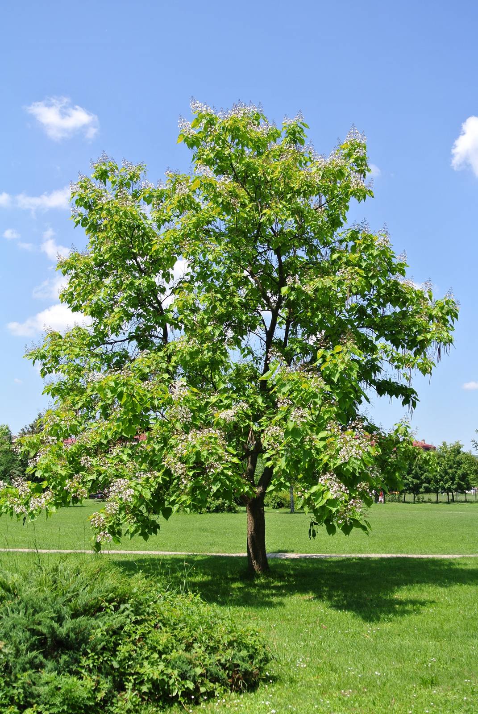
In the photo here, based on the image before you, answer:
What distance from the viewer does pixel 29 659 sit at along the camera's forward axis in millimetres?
5199

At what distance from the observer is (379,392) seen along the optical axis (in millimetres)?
11805

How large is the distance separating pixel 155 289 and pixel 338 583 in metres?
7.64

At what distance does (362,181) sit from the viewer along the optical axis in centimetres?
1162

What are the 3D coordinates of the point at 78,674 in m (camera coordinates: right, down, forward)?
(-1.59, 3.15, 5.37)

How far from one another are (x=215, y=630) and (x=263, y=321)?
737 centimetres

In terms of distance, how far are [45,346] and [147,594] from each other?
710 cm

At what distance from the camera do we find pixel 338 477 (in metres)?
8.70

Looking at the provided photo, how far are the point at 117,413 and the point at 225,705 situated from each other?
521cm

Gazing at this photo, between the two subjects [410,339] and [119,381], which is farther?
[410,339]

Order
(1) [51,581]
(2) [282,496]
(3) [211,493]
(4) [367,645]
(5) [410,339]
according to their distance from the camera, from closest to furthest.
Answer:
(1) [51,581] < (4) [367,645] < (3) [211,493] < (5) [410,339] < (2) [282,496]

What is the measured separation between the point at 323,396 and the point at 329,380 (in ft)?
3.45

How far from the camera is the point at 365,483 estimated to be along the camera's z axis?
28.3ft

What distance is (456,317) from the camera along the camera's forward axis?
10.8 m

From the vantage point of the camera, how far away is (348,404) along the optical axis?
877cm

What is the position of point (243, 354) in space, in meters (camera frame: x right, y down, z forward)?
(0.10, -0.05, 12.49)

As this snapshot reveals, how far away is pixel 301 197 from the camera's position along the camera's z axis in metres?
11.6

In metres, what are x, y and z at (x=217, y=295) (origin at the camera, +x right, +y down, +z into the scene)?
(-0.43, -1.20, 10.59)

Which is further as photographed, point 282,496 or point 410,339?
point 282,496

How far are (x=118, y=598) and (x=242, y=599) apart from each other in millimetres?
4641

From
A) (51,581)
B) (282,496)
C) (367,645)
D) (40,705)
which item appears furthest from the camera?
(282,496)

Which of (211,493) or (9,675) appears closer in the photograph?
(9,675)

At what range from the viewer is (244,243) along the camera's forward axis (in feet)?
37.2
